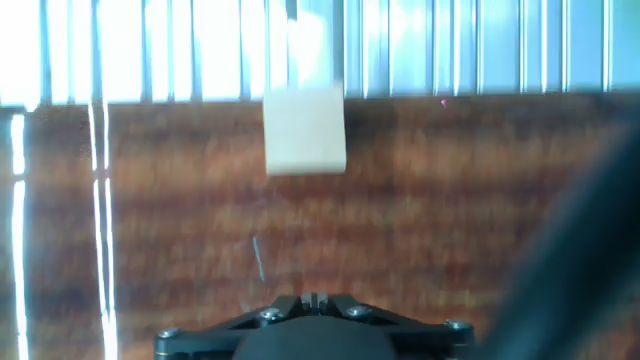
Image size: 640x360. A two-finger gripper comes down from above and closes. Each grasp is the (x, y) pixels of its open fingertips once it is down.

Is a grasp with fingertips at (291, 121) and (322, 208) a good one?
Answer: No

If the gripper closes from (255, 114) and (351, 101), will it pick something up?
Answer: Yes

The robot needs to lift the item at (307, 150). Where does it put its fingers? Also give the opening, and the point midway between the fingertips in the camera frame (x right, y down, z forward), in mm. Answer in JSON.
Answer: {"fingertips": [[255, 131], [352, 127]], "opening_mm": 90, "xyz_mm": [-17, -43, 417]}

